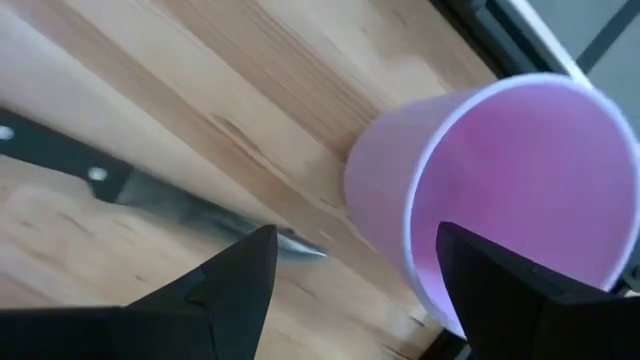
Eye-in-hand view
Measured along the approach axis, the fingertips are short of the pale purple plastic cup by 85 millimeters.
In the wrist camera view, aligning the jaws with the pale purple plastic cup takes a move of 59 millimeters to the right and 7 millimeters up.
Relative to my fingers, the dark knife is on my left.
The forward distance from the fingertips along the tool axis to the dark knife is 48 millimeters.
